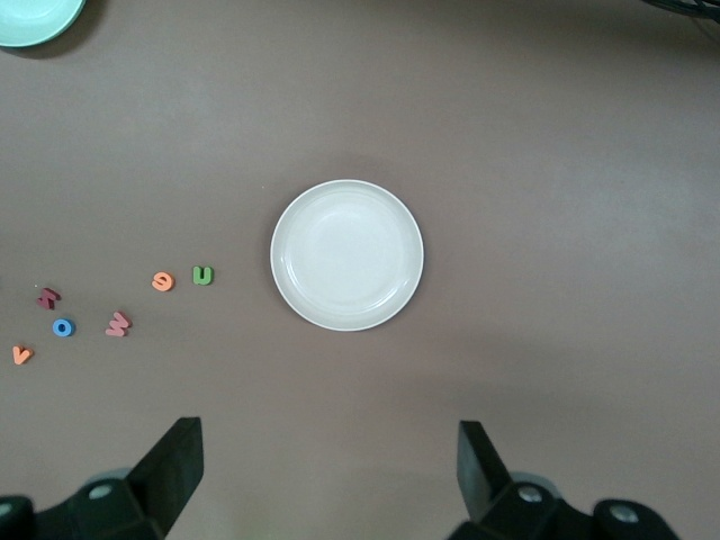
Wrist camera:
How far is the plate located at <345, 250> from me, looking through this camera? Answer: 0.583 meters
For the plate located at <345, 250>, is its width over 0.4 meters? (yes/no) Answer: No
